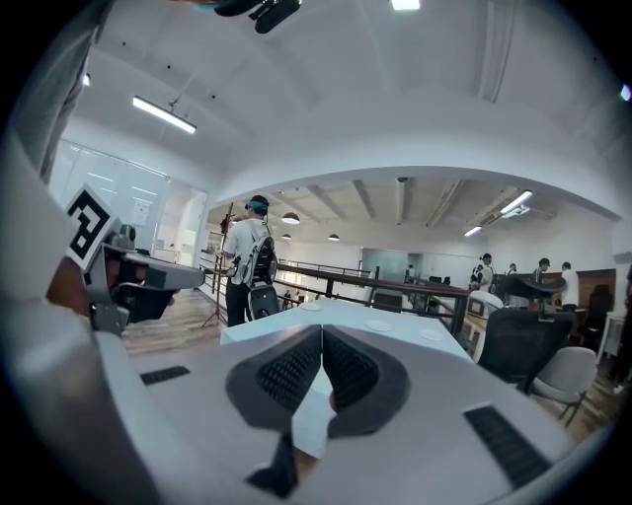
Which is farther out, pixel column 190, row 238 or pixel column 402, row 171?
pixel column 190, row 238

What is the depth value of pixel column 261, row 134?
2.71 m

From the camera, how far is pixel column 223, row 183?
3.23 m

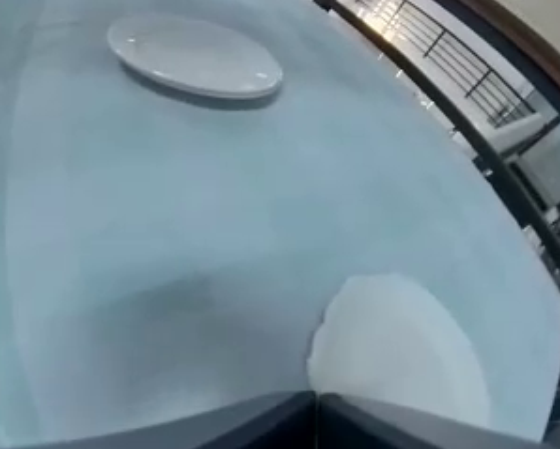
Which is farther out, pixel column 376, row 256 or pixel column 335, row 359?
pixel column 376, row 256

What is the depth value of pixel column 376, row 143?
0.31 m

From the camera, how far is pixel column 389, row 215?
0.25 m

